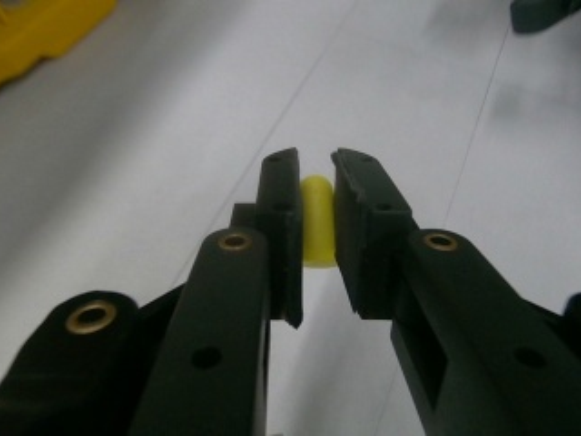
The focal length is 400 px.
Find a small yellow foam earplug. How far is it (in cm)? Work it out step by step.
Position in the image: (316, 186)
Edge pixels: (317, 176), (319, 267)
Apparent span = √((319 - 317)² + (267 - 176)²) = 91 px
True span ≈ 2.5 cm
Depth = focal length · true span / apparent span = 400 · 2.5 / 91 = 11.0 cm
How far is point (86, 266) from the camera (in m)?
0.163
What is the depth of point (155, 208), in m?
0.176
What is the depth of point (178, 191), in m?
0.181
